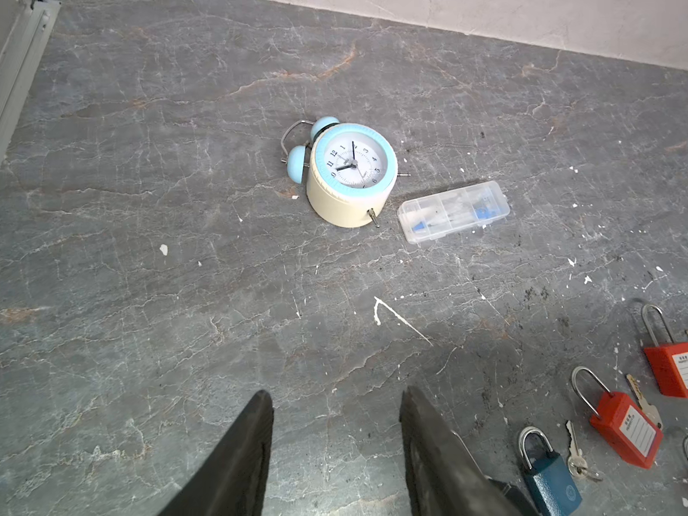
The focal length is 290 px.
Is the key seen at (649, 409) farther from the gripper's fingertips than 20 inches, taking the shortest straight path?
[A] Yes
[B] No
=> B
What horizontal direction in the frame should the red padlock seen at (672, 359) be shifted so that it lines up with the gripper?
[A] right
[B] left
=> B
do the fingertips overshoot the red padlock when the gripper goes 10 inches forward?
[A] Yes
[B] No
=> A
